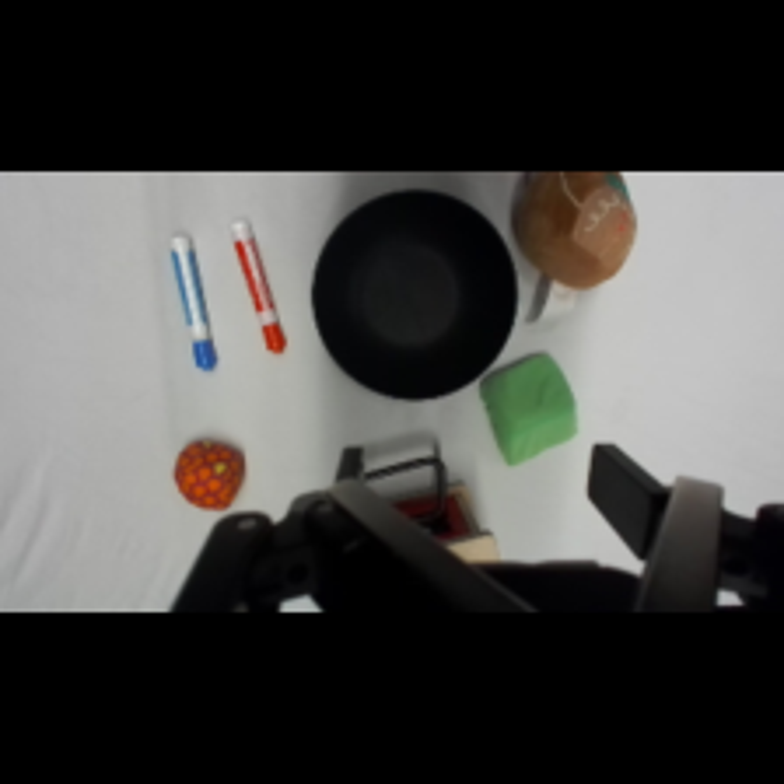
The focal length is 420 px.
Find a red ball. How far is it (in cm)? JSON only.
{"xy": [208, 474], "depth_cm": 39.6}
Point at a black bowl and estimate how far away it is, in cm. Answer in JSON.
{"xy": [418, 292], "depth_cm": 41.9}
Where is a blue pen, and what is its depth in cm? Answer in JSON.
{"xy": [194, 302], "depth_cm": 39.7}
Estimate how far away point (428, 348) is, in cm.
42.9
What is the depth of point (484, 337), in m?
0.400
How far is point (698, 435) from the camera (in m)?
0.483
